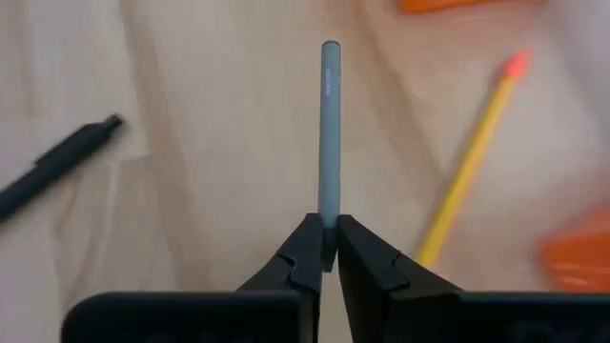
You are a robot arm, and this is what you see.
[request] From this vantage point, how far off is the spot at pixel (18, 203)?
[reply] 13.2 centimeters.
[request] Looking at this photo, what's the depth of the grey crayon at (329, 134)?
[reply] 11.2 centimeters.
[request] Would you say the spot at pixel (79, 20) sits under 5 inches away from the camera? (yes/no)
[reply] No.
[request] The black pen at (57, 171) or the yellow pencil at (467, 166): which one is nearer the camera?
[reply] The black pen.
